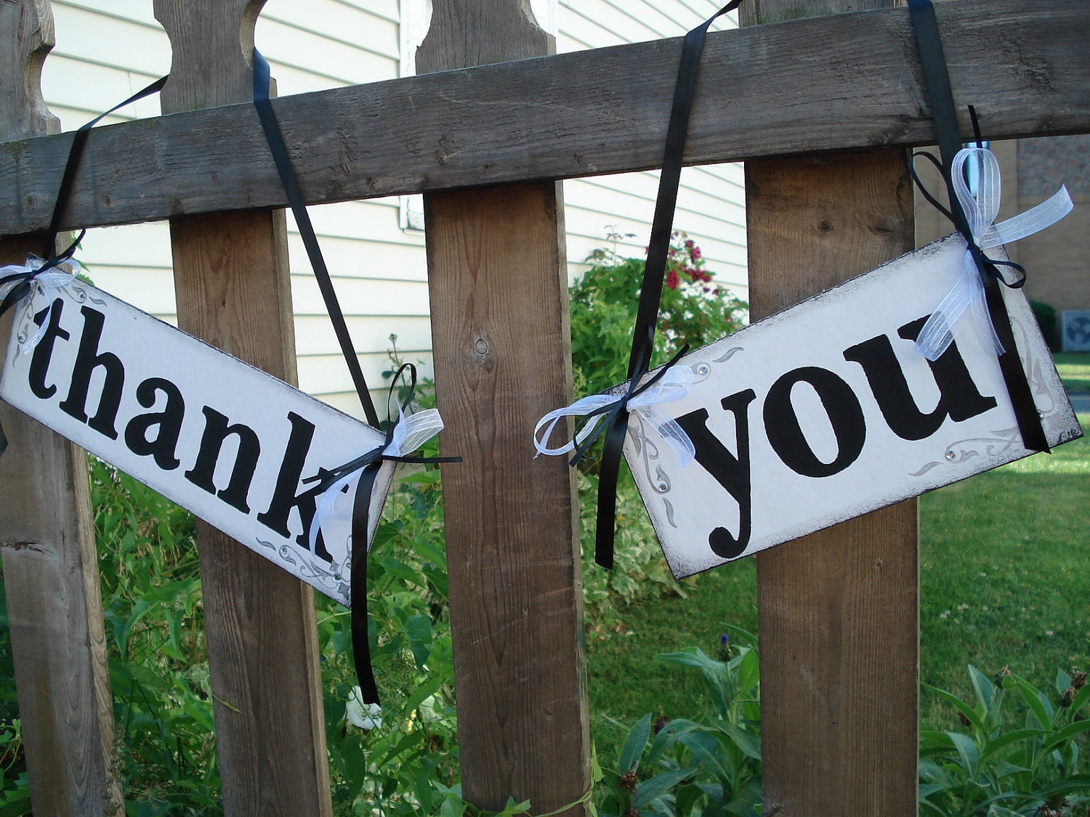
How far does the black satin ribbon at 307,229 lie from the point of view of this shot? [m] Roughly 0.918 meters
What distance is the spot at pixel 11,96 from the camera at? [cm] Roughly 107.5 centimeters
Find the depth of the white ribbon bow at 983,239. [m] Roughly 0.787 meters
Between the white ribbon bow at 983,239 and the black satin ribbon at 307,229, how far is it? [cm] Roughly 44.6 centimeters
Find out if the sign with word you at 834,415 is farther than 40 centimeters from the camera Yes
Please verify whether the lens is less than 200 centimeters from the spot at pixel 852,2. Yes
